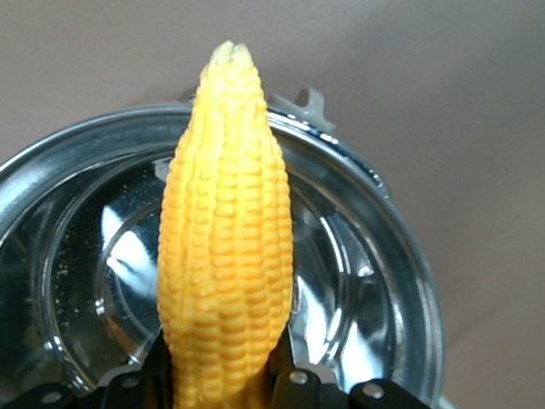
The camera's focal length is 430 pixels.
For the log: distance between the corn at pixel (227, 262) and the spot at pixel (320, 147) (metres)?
My estimate is 0.061 metres.
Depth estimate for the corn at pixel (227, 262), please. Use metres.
I'd estimate 0.122 metres.
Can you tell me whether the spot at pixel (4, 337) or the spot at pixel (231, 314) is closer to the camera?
The closer one is the spot at pixel (231, 314).
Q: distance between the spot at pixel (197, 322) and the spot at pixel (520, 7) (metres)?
Approximately 0.314 metres.
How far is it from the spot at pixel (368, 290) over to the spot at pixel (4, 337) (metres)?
Around 0.166 metres, point to point.
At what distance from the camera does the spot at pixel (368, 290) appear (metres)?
Maybe 0.206 metres.
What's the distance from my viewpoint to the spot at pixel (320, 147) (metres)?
About 0.159 metres.
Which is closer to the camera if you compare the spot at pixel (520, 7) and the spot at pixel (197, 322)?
The spot at pixel (197, 322) is in front.
